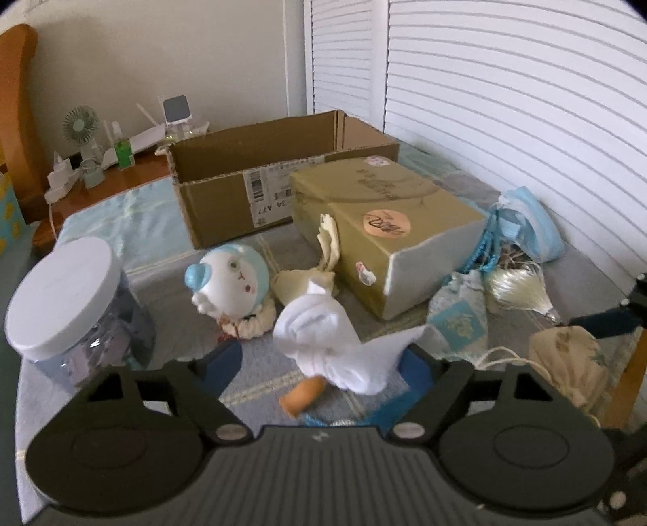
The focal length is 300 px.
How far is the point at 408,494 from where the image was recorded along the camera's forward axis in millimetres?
41

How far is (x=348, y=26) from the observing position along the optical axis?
54.6 centimetres

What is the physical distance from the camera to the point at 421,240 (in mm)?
168

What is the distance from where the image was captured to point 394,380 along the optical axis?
0.545 ft

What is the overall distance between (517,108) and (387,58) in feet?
0.93

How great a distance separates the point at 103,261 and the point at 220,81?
2.828 ft

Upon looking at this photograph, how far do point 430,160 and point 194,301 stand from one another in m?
0.38

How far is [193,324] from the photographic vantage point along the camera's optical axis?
201 mm

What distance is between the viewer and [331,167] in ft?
0.79

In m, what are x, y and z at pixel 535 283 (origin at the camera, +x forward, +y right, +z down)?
(0.185, 0.162, 0.009)

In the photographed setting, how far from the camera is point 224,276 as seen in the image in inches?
6.31

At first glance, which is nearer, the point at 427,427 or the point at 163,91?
the point at 427,427

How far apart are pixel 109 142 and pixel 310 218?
858 millimetres

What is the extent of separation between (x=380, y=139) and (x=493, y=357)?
24.9 cm

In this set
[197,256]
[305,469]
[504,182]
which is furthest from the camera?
[504,182]

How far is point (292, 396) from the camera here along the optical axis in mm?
148

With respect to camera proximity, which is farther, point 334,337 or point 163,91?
point 163,91

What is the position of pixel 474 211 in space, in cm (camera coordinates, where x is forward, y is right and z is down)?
(19.6, 11.2, -4.4)

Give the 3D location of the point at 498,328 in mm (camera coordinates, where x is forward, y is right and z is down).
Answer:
(187, 129, 41)

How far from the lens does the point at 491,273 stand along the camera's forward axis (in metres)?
0.20

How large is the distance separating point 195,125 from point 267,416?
842mm

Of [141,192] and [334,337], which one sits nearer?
[334,337]

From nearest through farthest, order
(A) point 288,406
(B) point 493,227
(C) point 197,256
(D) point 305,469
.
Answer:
(D) point 305,469 → (A) point 288,406 → (B) point 493,227 → (C) point 197,256
